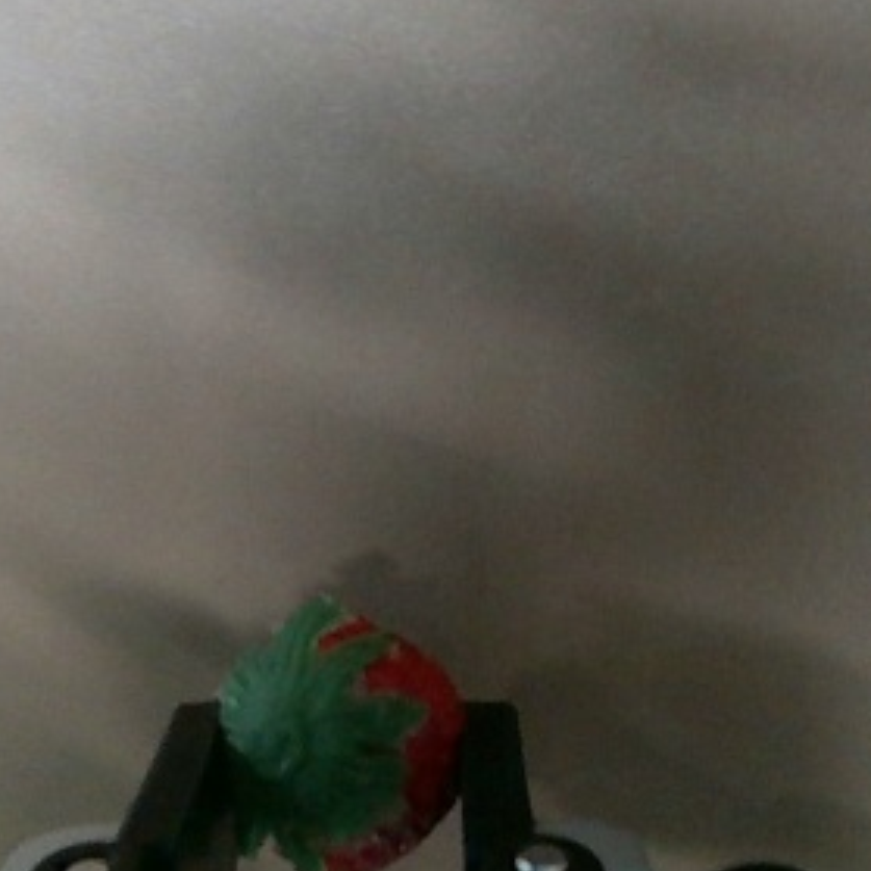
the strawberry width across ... 3.3cm
